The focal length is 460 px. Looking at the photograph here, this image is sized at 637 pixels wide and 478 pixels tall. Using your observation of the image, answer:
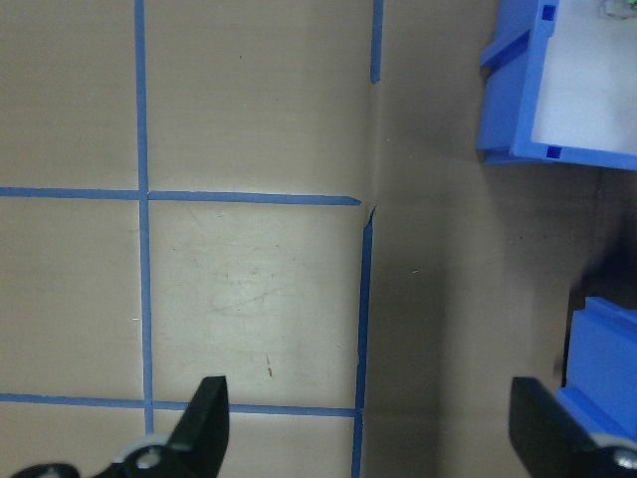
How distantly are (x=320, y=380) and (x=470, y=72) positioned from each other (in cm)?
36.1

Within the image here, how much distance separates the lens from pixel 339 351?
19.92 inches

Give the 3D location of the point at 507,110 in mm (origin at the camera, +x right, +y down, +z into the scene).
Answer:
(162, -114, 405)

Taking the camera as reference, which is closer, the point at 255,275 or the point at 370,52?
the point at 370,52

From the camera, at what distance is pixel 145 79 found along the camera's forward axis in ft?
1.55

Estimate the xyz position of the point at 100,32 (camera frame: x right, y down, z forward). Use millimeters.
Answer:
(-227, -211, 468)

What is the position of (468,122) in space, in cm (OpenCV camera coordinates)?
(14.8, -11.9, 46.9)

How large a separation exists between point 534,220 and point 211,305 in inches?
14.00

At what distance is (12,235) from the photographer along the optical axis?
0.50 metres

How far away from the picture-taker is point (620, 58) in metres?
0.44

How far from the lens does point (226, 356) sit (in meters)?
0.51

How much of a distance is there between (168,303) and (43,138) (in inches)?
8.55

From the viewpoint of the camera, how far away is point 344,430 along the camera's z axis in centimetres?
51.9

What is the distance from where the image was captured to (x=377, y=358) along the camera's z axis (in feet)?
1.66

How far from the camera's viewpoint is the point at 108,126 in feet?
1.58

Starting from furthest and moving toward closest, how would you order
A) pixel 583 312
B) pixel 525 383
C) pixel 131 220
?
pixel 131 220 > pixel 583 312 > pixel 525 383

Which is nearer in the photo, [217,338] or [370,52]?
[370,52]

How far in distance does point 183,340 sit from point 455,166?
34.7 centimetres

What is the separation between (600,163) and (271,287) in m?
0.32

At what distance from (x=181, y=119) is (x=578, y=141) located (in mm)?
400

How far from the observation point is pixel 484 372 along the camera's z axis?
505 mm

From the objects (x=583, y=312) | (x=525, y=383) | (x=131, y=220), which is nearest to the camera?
(x=525, y=383)
